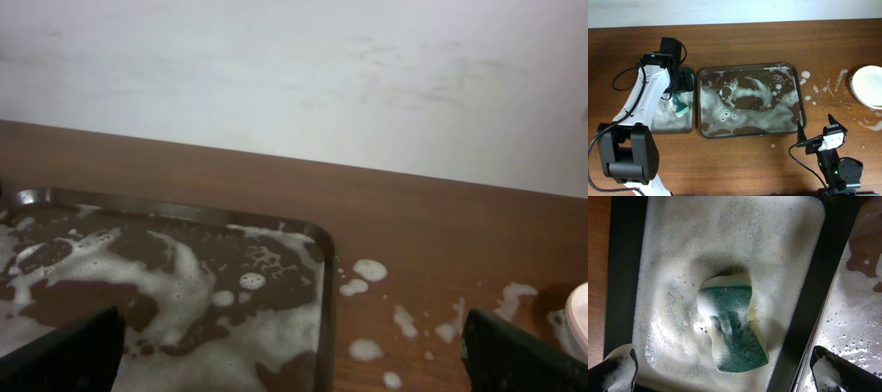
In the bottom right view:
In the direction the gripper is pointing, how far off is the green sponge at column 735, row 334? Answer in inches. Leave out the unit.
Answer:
2.4
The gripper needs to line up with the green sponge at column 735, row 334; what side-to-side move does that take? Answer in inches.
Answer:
right 0.4
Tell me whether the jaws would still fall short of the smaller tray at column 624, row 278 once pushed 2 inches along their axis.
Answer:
Yep.
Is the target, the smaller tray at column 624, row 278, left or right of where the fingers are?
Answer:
left
